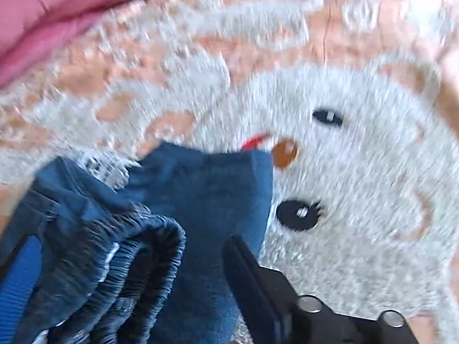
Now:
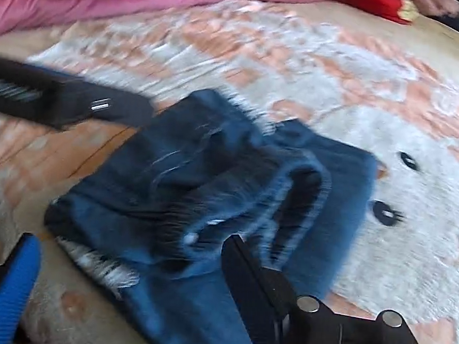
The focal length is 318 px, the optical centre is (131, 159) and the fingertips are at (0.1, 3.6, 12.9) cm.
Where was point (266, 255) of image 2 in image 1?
out of view
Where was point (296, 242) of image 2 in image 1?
[153, 318]
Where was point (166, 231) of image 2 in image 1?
out of view
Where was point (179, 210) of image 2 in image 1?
[19, 325]
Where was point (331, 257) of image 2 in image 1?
[218, 313]
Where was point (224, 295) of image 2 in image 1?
out of view
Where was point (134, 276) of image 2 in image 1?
out of view
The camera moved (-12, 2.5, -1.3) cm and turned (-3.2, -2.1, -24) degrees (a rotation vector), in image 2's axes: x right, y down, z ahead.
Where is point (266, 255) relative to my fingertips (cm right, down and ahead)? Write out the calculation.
Same point in image 1: out of view, so can't triangulate
Estimated depth ≈ 18.3 cm
Right of the camera ≈ 8.6 cm
Down from the camera ≈ 6.1 cm
From the fingertips = (right, down, depth) − fingertips = (8.6, 6.1, 18.3) − (0.1, 3.6, 12.9) = (8.5, 2.5, 5.4) cm
Between the fingers? no
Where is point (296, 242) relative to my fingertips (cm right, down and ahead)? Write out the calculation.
Same point in image 1: (153, 318)
Lens distortion: too large to triangulate
Estimated depth ≈ 19.1 cm
Right of the camera ≈ 11.3 cm
Down from the camera ≈ 5.7 cm
From the fingertips = (right, down, depth) − fingertips = (11.3, 5.7, 19.1) − (0.1, 3.6, 12.9) = (11.2, 2.1, 6.2) cm
Between the fingers? no
